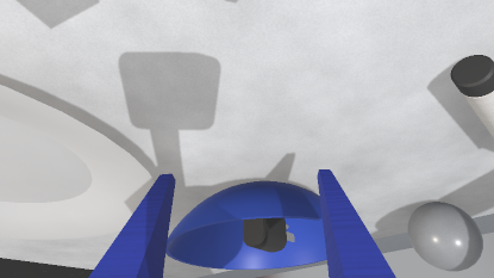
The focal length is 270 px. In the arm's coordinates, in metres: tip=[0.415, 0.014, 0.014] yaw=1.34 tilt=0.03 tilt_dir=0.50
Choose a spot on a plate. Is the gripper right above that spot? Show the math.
Plate: pixel (41, 170)
Spot straight below the gripper: (246, 127)
Offset right in the image ≈ -0.131 m
Offset up in the image ≈ -0.031 m
Image right, in the arm's axes = (cos(yaw), sin(yaw)) = (cos(1.34), sin(1.34)) = (0.229, 0.973)
Image up, in the arm's axes = (-sin(yaw), cos(yaw)) = (-0.973, 0.229)
Move = offset right · image right + offset up · image up = -0.131 · (0.229, 0.973) + (-0.031) · (-0.973, 0.229) = (0.000, -0.135) m
New position = tip + move = (0.415, 0.014) + (0.000, -0.135) = (0.415, -0.121) m
Distance to move = √(0.000² + (-0.135)²) = 0.135 m
Lined up (within 0.02 m)? 0.135 ≥ 0.02, so no
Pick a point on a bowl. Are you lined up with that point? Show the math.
Bowl: pixel (229, 235)
Spot straight below the gripper: (246, 127)
Offset right in the image ≈ -0.025 m
Offset up in the image ≈ -0.146 m
Image right, in the arm's axes = (cos(yaw), sin(yaw)) = (cos(1.34), sin(1.34)) = (0.229, 0.973)
Image up, in the arm's axes = (-sin(yaw), cos(yaw)) = (-0.973, 0.229)
Move = offset right · image right + offset up · image up = -0.025 · (0.229, 0.973) + (-0.146) · (-0.973, 0.229) = (0.136, -0.058) m
New position = tip + move = (0.415, 0.014) + (0.136, -0.058) = (0.551, -0.044) m
Distance to move = √(0.136² + (-0.058)²) = 0.148 m
Lined up (within 0.02 m)? 0.148 ≥ 0.02, so no
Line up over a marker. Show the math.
Marker: pixel (492, 103)
Spot straight below the gripper: (246, 127)
Offset right in the image ≈ 0.115 m
Offset up in the image ≈ 0.032 m
Image right, in the arm's axes = (cos(yaw), sin(yaw)) = (cos(1.34), sin(1.34)) = (0.229, 0.973)
Image up, in the arm's axes = (-sin(yaw), cos(yaw)) = (-0.973, 0.229)
Move = offset right · image right + offset up · image up = 0.115 · (0.229, 0.973) + 0.032 · (-0.973, 0.229) = (-0.005, 0.119) m
New position = tip + move = (0.415, 0.014) + (-0.005, 0.119) = (0.410, 0.133) m
Distance to move = √((-0.005)² + 0.119²) = 0.119 m
Already lined up (within 0.02 m)? 0.119 ≥ 0.02, so no
